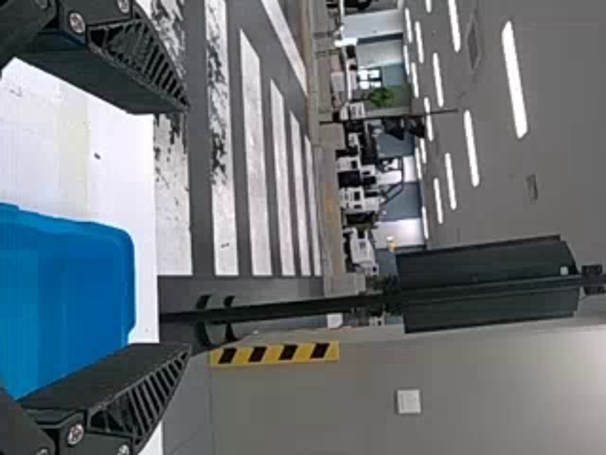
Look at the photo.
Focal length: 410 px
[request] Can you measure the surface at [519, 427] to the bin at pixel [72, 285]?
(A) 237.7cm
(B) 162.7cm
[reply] A
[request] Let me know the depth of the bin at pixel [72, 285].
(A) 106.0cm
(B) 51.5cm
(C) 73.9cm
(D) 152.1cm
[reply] B
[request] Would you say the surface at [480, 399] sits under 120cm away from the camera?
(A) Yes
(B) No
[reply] B
